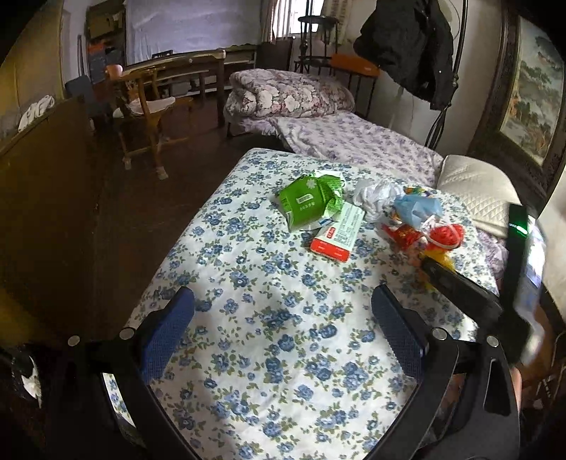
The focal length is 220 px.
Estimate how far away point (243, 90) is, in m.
1.089
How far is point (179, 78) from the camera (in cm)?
142.6
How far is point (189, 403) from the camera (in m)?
0.127
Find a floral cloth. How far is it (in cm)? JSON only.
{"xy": [282, 366], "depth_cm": 16.3}
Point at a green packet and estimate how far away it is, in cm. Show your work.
Pixel: (311, 200)
Edge pixels: (306, 175), (322, 226)
Size in the image = sqrt((322 - 306)^2 + (226 - 175)^2) = 53 px
Physical size: about 6.3 cm
Depth = focal length * physical size / size in the image = 220 * 6.3 / 53 = 26.2 cm
